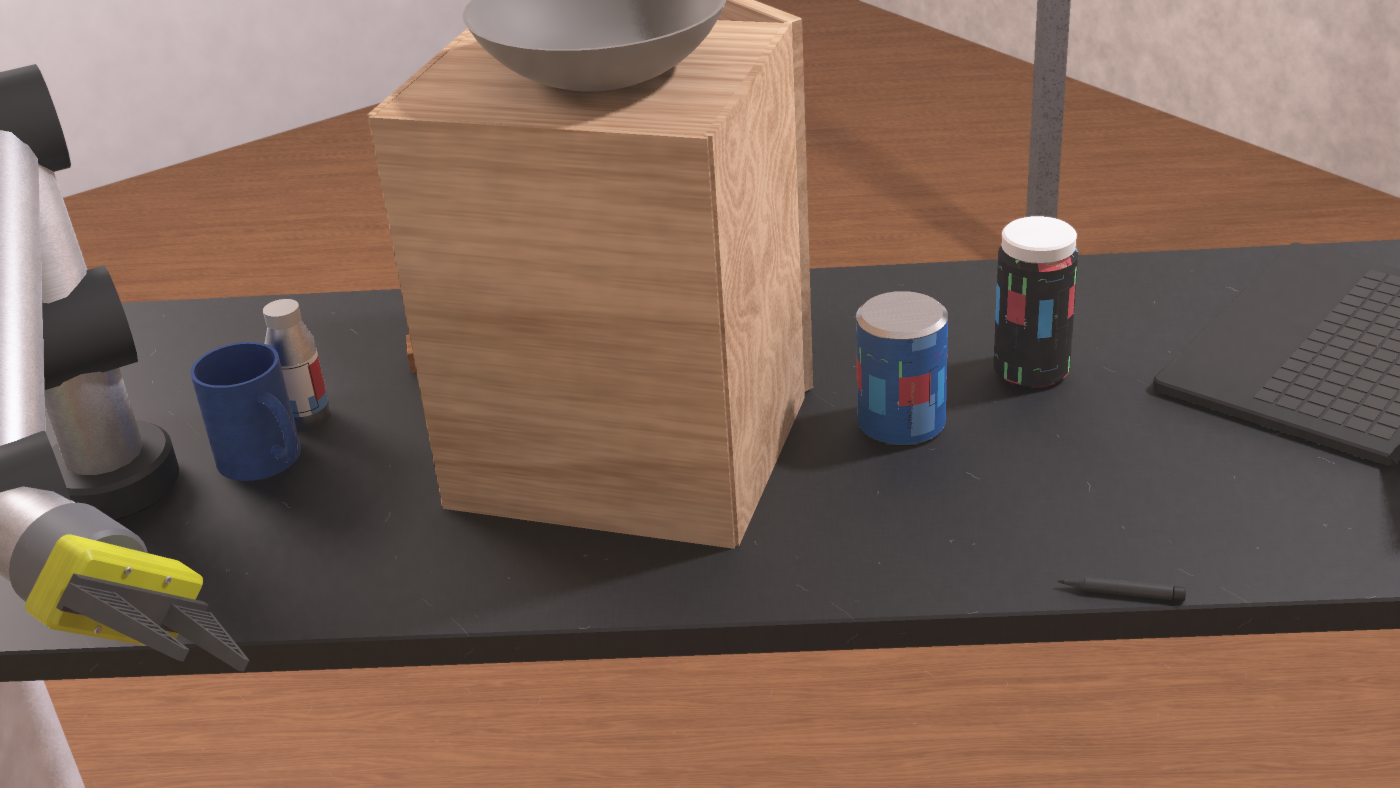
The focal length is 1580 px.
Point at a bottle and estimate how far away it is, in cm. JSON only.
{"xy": [297, 363], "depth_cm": 135.6}
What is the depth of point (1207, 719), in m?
2.31
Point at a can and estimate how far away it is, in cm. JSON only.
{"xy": [901, 368], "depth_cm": 126.7}
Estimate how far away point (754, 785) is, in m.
2.25
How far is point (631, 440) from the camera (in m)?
1.19
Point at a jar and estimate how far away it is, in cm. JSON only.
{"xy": [1035, 301], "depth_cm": 132.1}
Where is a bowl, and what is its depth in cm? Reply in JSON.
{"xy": [591, 32], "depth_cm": 118.9}
